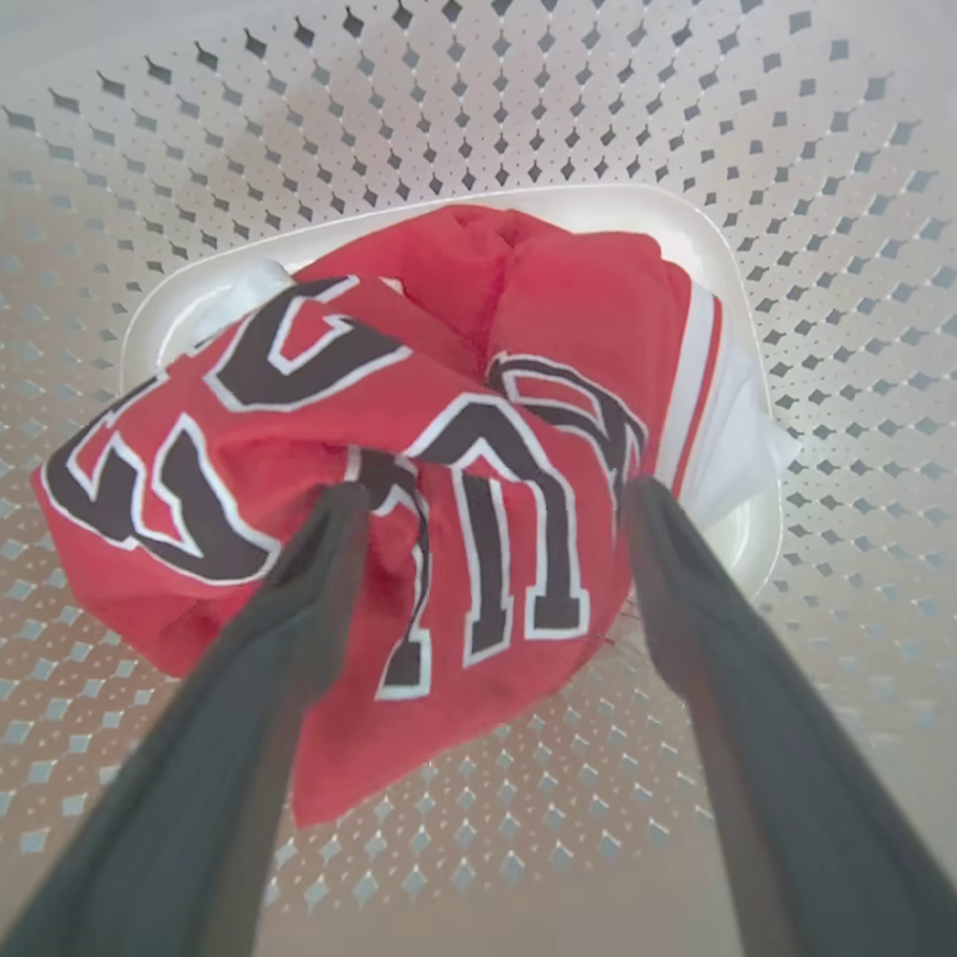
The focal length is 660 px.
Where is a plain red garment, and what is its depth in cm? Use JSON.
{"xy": [505, 423], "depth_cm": 11.7}
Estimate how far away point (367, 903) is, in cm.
16.5
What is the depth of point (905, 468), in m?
0.19
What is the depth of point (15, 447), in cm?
20.1
